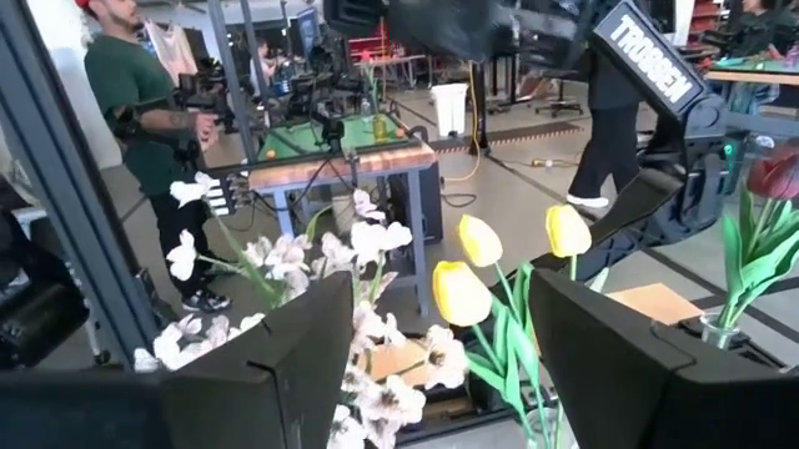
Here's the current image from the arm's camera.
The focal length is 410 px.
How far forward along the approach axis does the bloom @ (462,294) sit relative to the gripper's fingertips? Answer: 13.0 cm.
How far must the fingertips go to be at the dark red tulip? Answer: 41.6 cm.
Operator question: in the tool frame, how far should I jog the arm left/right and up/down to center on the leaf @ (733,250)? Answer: 32.4 cm to the right, 11.3 cm down.
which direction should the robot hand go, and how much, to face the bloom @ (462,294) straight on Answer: 3.0 cm to the right, 7.9 cm down.
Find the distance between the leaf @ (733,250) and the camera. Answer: 40.1 cm.
